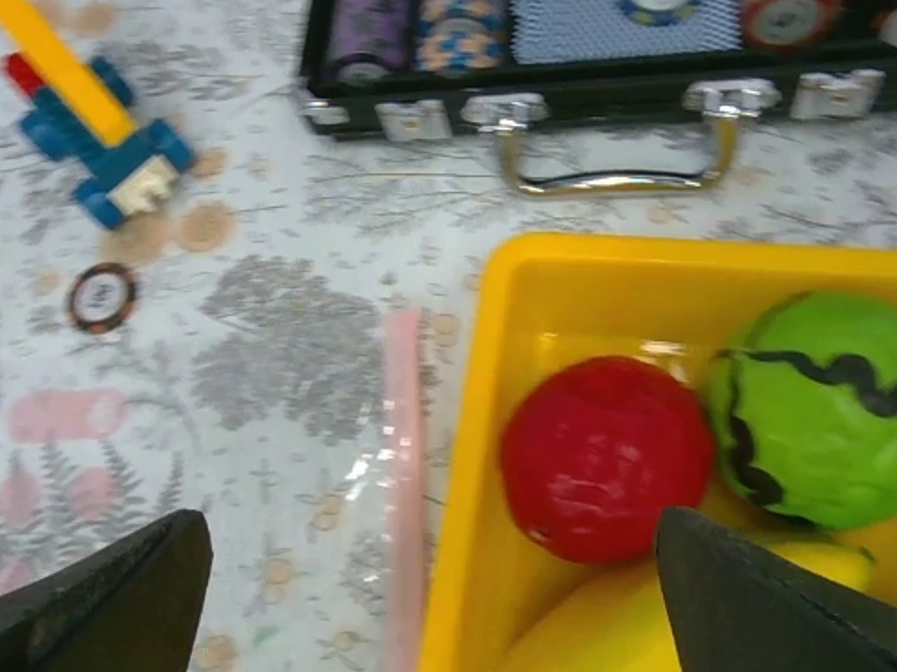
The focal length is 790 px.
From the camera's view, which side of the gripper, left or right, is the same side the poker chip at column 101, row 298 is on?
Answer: left
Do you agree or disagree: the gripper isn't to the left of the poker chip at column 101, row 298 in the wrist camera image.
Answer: agree
